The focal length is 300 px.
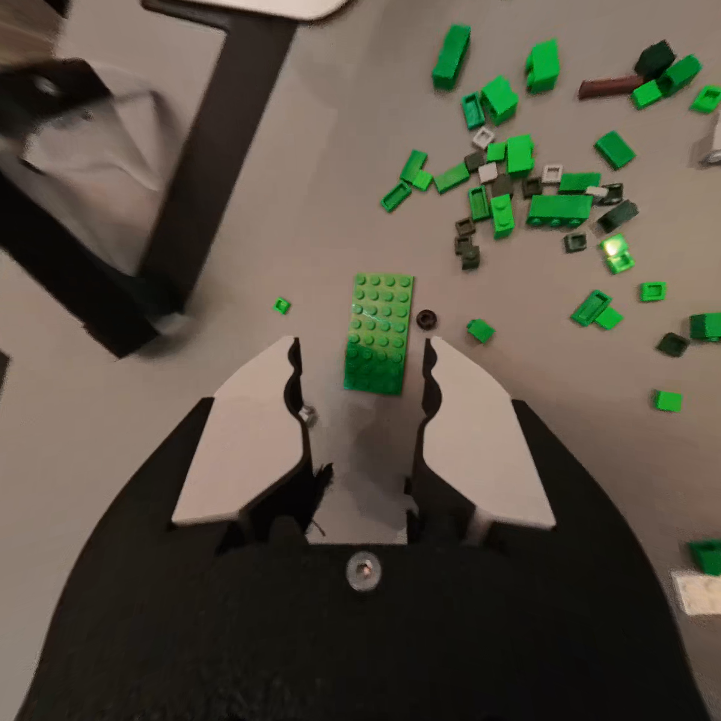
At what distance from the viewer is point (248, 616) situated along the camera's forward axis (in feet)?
0.15

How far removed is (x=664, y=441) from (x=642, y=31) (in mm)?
183

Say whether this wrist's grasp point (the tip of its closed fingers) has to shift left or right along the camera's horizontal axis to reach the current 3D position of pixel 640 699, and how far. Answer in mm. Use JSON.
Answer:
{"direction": "right", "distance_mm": 34}

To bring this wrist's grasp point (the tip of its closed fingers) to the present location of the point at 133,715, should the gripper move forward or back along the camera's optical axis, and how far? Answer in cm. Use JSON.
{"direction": "back", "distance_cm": 10.8}

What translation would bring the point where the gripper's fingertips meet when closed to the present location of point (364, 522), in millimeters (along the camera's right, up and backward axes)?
(1, -100, -26)

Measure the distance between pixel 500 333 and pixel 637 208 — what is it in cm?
7.9

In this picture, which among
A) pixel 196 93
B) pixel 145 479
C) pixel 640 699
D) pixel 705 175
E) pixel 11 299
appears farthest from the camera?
pixel 11 299

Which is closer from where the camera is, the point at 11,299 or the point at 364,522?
the point at 364,522

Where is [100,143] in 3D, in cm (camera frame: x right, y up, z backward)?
(-14.2, 11.8, -16.5)

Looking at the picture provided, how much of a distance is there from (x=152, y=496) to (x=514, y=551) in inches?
2.89

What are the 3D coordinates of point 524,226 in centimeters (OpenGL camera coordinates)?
(8.0, 6.6, -14.8)

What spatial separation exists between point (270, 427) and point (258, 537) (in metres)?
0.03

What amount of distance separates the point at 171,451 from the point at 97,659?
38 millimetres

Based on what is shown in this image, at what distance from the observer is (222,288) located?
192mm

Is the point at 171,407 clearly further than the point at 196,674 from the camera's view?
Yes

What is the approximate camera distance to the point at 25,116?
0.428 ft

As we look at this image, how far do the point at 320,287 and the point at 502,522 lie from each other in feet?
0.48

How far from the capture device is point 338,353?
0.17 m

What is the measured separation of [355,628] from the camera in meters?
0.04

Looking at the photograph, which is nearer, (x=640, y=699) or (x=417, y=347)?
(x=640, y=699)

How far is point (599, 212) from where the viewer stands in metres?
0.14

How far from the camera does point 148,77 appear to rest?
0.20 metres

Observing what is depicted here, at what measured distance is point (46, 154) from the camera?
0.497 feet

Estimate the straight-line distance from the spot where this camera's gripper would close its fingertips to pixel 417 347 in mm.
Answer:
35

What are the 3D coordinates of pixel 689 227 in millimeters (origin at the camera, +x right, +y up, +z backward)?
(143, 58, -132)

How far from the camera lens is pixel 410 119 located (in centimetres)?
16.1

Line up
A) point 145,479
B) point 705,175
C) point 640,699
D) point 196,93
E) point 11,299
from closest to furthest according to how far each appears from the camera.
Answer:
point 640,699, point 145,479, point 705,175, point 196,93, point 11,299
